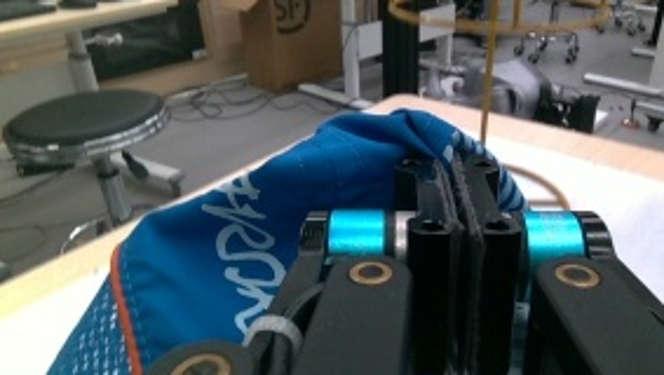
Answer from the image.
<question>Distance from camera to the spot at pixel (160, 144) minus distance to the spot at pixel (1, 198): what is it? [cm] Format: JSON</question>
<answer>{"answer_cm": 29}</answer>
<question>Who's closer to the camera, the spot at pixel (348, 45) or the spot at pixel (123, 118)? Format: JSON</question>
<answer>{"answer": "spot at pixel (123, 118)"}</answer>
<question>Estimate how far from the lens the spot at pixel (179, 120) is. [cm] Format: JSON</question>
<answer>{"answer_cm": 235}</answer>
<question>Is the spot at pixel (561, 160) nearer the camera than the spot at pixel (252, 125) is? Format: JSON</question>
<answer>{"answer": true}</answer>
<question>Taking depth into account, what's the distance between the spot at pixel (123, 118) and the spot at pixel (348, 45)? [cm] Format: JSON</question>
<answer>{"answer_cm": 129}</answer>
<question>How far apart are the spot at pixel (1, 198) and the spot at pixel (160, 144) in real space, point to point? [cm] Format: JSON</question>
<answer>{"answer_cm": 55}</answer>
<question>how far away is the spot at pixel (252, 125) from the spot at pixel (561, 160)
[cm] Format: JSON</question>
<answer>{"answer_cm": 187}</answer>
